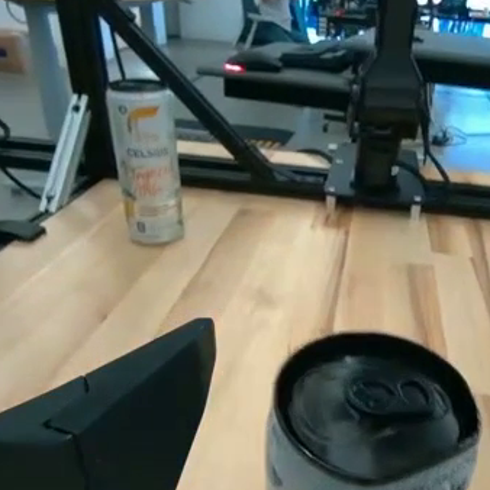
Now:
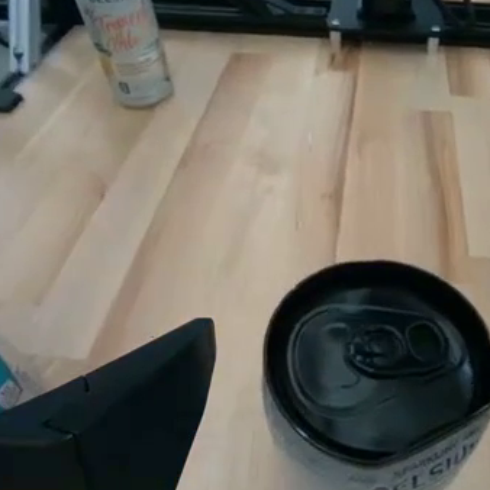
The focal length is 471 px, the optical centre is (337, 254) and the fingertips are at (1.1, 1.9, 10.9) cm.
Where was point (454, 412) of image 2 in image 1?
[442, 448]
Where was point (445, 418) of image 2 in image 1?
[434, 452]
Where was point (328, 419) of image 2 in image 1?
[328, 446]
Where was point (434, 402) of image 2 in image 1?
[423, 441]
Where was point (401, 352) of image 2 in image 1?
[394, 399]
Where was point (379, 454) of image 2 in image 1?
[374, 478]
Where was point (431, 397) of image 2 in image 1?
[420, 437]
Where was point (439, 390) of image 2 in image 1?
[428, 432]
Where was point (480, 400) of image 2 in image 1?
[465, 435]
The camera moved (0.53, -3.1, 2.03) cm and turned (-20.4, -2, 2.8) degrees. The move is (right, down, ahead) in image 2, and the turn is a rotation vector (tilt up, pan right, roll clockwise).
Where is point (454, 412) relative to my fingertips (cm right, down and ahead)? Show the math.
Same point in image 1: (442, 448)
Lens distortion: small
Without the rotation = (442, 448) rotated by (20.4, 2, -2.8) degrees = (456, 266)
Disparity in y = 266 − 412 = -146 px
Pixels from centre = 266 − 254 = 12 px
Depth = (focal length × move down − pixels from centre × move ahead) ÷ disparity = (471 × (-3.1) − 12 × 2.03) ÷ (-146) = (-1460.1 − 24.36) ÷ (-146) = -1484.46 ÷ (-146) = 10.2 cm
Right of the camera = (x − centre x) × depth ÷ focal length = (454 − 337) × 10.2 ÷ 471 = 2.5 cm
Down from the camera = (y − centre y) × depth ÷ focal length = (412 − 254) × 10.2 ÷ 471 = 3.4 cm
From the fingertips = (right, down, depth) − fingertips = (2.5, 3.4, 10.2) − (1.1, 1.9, 10.9) = (1.4, 1.5, -0.7) cm
Would the fingertips close on that exact spot? maybe
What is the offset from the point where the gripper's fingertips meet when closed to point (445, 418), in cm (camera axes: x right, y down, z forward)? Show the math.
Same point in image 1: (434, 452)
Lens distortion: small
Without the rotation = (434, 452) rotated by (20.4, 2, -2.8) degrees = (448, 270)
Disparity in y = 270 − 418 = -148 px
Pixels from centre = 270 − 254 = 16 px
Depth = (focal length × move down − pixels from centre × move ahead) ÷ disparity = (471 × (-3.1) − 16 × 2.03) ÷ (-148) = (-1460.1 − 32.48) ÷ (-148) = -1492.58 ÷ (-148) = 10.1 cm
Right of the camera = (x − centre x) × depth ÷ focal length = (445 − 337) × 10.1 ÷ 471 = 2.3 cm
Down from the camera = (y − centre y) × depth ÷ focal length = (418 − 254) × 10.1 ÷ 471 = 3.5 cm
From the fingertips = (right, down, depth) − fingertips = (2.3, 3.5, 10.1) − (1.1, 1.9, 10.9) = (1.2, 1.6, -0.8) cm
Would the fingertips close on that exact spot? maybe
